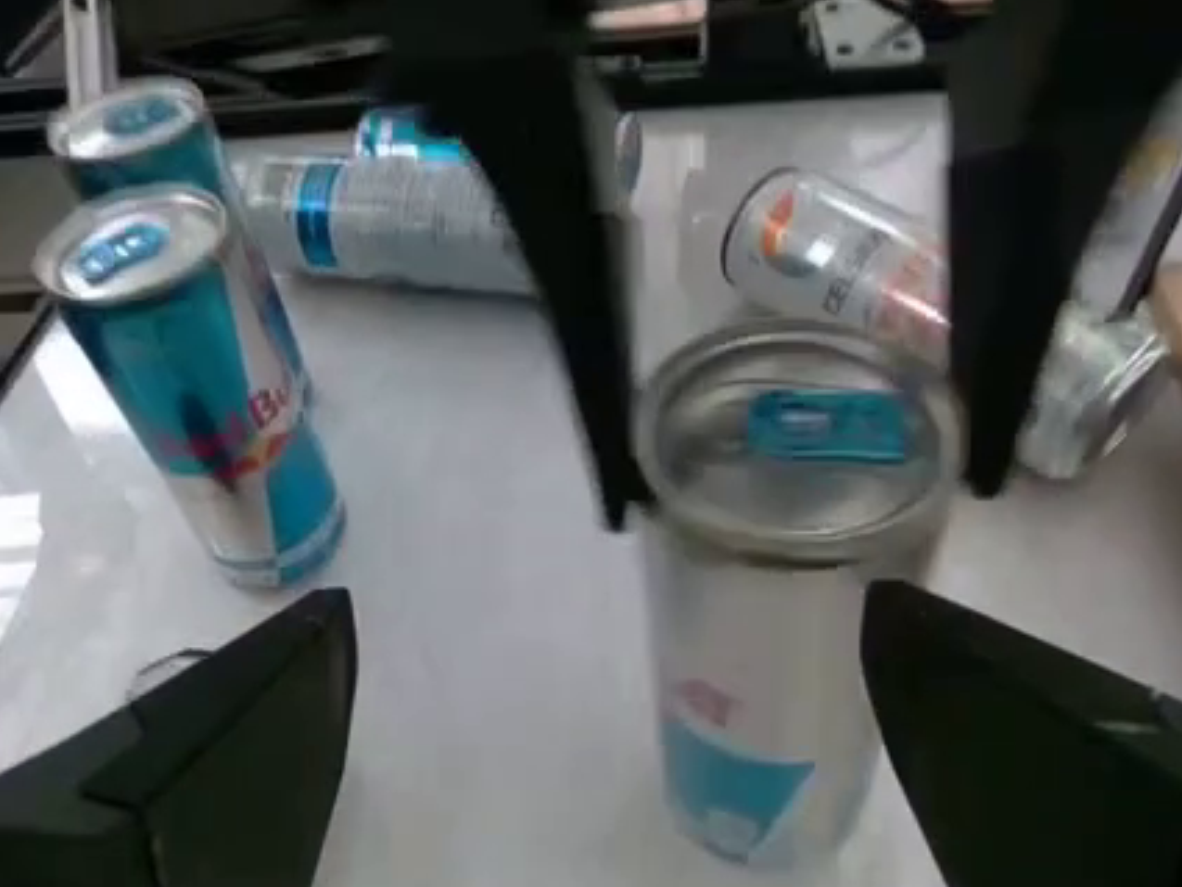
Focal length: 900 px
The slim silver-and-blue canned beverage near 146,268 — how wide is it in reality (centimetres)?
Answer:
I'd put it at 4.9 centimetres.
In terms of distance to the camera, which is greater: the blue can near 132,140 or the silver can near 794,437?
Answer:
Probably the blue can.
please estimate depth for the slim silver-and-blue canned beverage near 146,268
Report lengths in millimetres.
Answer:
237 millimetres from the camera.
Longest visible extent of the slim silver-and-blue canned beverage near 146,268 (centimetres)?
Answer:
13.8 centimetres.
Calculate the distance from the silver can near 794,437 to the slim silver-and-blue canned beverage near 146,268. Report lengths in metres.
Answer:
Around 0.177 metres, point to point.
